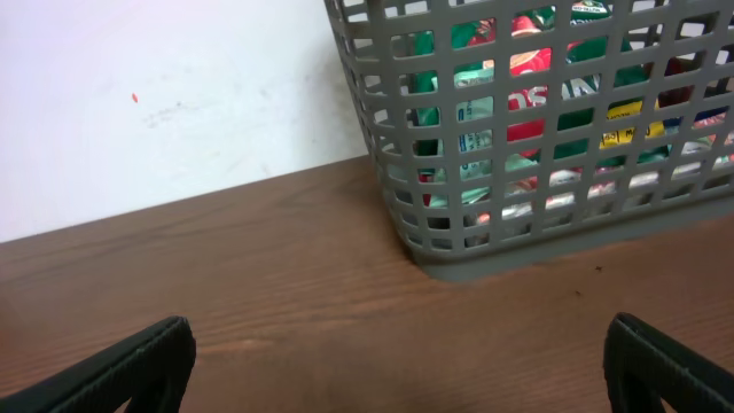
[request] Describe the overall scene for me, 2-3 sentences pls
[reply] A grey plastic basket with rectangular holes sits on a brown wood-look surface, with colorful packaging in red, green and yellow visible inside it. A plain white wall is behind, with a small red mark on it. Two dark gripper fingers poke in at the bottom left and bottom right corners.
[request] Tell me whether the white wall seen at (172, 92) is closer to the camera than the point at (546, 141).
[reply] no
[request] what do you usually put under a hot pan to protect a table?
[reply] A trivet or heat-proof mat
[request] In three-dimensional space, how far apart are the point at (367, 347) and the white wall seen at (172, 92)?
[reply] My estimate is 45.8 cm.
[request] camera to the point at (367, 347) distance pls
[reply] 29.8 cm, roughly.
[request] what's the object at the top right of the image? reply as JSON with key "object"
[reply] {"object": "grey plastic basket"}
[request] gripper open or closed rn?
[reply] Open, fingers wide apart
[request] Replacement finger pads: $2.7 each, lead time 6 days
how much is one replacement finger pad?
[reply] One replacement finger pad costs $2.7.
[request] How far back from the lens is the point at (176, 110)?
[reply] 54.3 cm, roughly.
